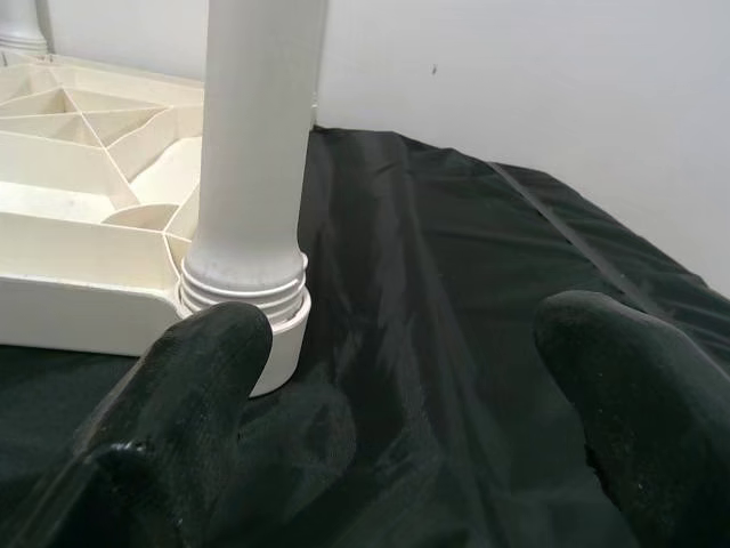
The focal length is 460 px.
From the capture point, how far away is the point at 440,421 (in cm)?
20.2

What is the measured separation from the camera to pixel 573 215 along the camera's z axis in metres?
0.477

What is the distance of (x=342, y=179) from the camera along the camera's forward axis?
435mm

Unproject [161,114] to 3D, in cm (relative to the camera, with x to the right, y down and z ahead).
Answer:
(-18.8, -14.3, 43.0)

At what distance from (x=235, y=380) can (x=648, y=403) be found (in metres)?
0.065

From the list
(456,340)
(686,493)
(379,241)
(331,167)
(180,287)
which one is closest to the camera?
(686,493)

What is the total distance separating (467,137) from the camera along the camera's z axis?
636 millimetres

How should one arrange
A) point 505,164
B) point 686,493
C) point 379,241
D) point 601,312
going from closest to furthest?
point 686,493 < point 601,312 < point 379,241 < point 505,164

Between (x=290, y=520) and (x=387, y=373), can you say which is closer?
(x=290, y=520)

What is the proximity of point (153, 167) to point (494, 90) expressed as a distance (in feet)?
1.456

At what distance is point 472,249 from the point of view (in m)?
0.360

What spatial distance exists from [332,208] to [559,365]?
0.298 m

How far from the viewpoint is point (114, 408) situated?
0.061 meters

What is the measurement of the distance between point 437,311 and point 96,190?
248 millimetres

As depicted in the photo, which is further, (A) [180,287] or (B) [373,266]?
(B) [373,266]

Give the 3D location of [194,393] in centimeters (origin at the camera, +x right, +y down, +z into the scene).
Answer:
(-2.4, 1.8, 6.7)

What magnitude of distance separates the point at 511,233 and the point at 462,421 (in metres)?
0.234

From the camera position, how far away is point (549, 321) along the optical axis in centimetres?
9.4

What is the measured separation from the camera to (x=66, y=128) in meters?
0.360

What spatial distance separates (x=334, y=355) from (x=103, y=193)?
21.4cm

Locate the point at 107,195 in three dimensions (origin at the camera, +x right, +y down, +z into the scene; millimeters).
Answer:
(-178, -50, 322)

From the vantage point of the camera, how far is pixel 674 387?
0.064 metres
